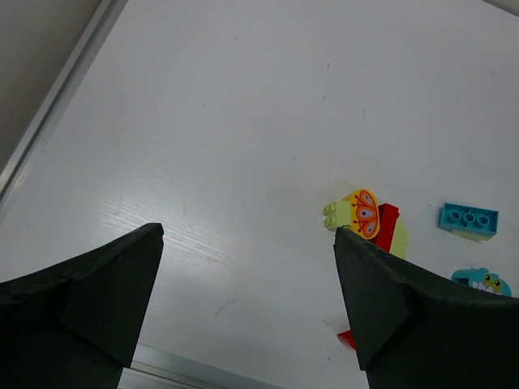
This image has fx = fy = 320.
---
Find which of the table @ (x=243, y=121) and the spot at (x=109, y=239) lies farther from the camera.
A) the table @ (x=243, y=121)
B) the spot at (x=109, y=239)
A) the table @ (x=243, y=121)

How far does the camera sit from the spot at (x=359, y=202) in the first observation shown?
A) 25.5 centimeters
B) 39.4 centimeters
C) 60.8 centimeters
B) 39.4 centimeters

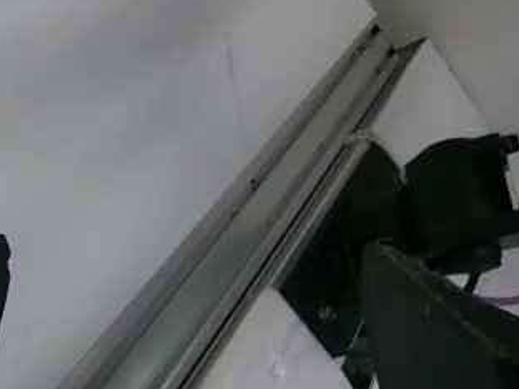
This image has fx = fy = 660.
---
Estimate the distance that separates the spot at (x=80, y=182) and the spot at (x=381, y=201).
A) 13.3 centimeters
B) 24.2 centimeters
B) 24.2 centimeters

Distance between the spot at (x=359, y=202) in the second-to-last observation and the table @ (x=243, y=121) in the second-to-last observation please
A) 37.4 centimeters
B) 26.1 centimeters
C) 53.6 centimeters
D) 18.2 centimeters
D) 18.2 centimeters

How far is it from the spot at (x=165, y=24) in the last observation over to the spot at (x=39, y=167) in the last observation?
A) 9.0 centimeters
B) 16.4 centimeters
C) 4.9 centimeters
B) 16.4 centimeters

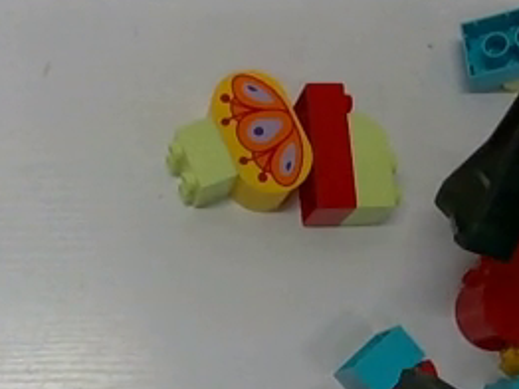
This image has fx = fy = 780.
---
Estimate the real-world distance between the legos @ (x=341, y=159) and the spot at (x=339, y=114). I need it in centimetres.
2.3 centimeters

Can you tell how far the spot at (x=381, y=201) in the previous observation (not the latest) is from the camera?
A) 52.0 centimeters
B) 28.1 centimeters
A) 52.0 centimeters

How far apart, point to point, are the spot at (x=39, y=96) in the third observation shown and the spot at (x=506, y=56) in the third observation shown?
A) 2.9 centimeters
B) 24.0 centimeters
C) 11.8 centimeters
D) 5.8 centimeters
B) 24.0 centimeters

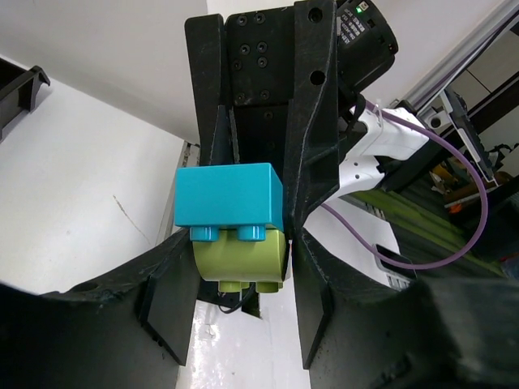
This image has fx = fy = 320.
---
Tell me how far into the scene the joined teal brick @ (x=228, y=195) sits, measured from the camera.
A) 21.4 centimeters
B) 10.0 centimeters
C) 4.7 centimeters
B) 10.0 centimeters

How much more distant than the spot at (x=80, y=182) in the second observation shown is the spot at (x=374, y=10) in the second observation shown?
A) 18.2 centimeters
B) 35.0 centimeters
B) 35.0 centimeters

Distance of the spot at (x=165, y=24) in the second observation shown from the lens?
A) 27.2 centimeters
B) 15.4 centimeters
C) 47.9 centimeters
C) 47.9 centimeters

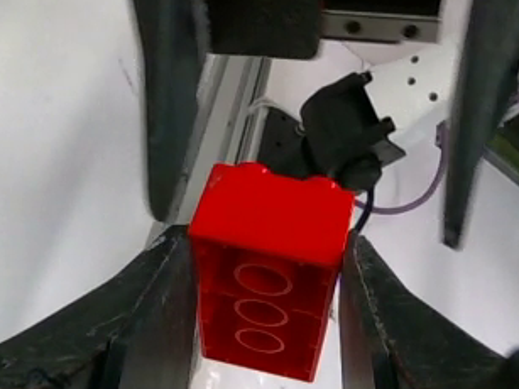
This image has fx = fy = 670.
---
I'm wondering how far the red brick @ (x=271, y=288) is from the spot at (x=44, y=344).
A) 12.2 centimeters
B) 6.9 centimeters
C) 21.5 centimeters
B) 6.9 centimeters

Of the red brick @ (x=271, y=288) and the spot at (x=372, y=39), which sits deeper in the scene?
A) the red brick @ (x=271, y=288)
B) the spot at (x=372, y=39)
B) the spot at (x=372, y=39)

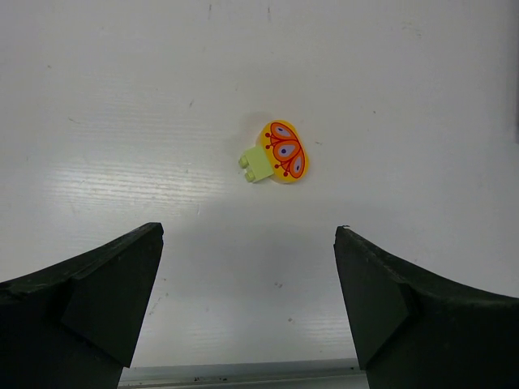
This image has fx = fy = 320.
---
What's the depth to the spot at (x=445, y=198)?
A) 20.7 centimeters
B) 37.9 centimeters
B) 37.9 centimeters

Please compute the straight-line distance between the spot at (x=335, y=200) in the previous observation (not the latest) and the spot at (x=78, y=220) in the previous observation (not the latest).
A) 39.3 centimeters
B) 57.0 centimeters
A) 39.3 centimeters

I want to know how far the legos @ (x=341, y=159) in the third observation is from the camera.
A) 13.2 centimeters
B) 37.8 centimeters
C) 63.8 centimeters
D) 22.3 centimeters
B) 37.8 centimeters

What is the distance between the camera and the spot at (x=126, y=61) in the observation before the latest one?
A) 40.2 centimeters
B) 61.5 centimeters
B) 61.5 centimeters

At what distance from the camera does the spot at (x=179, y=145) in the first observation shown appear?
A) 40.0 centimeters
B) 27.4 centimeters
A) 40.0 centimeters

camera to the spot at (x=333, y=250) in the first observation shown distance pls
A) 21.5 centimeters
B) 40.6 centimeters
B) 40.6 centimeters

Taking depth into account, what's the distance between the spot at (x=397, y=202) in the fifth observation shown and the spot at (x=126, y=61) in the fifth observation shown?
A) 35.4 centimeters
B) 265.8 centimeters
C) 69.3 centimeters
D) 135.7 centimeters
A) 35.4 centimeters

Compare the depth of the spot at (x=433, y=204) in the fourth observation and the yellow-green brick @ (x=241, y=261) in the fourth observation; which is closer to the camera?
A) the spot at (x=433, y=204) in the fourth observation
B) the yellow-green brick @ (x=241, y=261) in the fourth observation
B) the yellow-green brick @ (x=241, y=261) in the fourth observation

